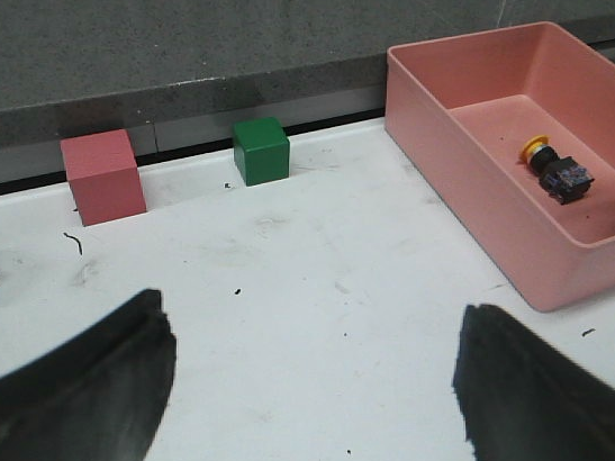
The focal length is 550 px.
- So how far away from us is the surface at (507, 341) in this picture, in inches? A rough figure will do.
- It's 4 inches away.
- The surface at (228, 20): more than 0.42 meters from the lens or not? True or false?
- true
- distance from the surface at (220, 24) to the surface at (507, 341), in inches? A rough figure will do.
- Approximately 24 inches.
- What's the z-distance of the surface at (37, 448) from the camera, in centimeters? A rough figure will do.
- About 7 centimeters from the camera.
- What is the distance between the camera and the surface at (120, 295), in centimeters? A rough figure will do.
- That's 48 centimeters.
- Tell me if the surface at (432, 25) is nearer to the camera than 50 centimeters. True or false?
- false
